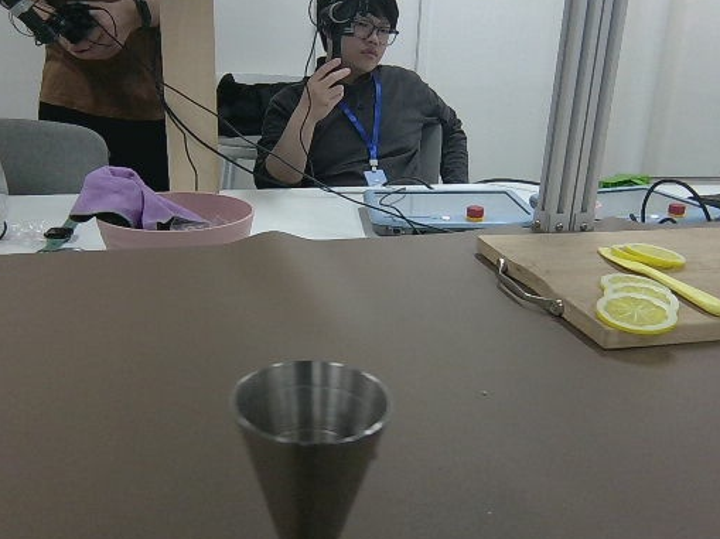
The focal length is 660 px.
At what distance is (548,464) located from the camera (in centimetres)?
36.3

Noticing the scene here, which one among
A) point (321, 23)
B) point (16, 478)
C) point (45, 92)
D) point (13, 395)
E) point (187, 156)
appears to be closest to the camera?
point (16, 478)

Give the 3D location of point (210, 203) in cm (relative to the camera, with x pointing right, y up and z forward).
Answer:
(-21.2, 9.4, 92.8)

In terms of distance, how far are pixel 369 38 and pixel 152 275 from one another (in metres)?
1.190

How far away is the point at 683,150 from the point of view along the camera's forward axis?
249.9 cm

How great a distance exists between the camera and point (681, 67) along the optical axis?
2.470 meters

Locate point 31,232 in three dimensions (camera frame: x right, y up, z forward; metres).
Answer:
(-0.505, 0.057, 1.011)

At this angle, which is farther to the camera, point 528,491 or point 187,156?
point 187,156

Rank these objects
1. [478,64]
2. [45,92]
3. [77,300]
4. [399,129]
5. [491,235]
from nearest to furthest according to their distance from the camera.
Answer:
[77,300] → [491,235] → [45,92] → [399,129] → [478,64]

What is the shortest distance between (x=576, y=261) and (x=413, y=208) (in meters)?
0.542

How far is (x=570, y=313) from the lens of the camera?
53.5 cm

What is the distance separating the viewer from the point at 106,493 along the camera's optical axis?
0.328 m

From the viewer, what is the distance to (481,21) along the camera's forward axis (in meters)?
2.628

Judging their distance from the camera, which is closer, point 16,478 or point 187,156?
point 16,478

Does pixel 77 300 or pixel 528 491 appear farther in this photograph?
pixel 77 300

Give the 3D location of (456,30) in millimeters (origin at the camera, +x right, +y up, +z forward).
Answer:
(384, 955, 2609)

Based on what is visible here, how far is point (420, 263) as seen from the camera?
0.663 meters

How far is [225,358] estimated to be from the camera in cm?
46.3

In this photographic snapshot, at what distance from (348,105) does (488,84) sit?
3.946 feet

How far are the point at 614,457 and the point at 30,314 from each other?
0.433 m

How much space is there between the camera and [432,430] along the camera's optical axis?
15.33 inches

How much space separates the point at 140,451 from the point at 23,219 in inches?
34.57

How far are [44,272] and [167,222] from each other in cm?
20.0
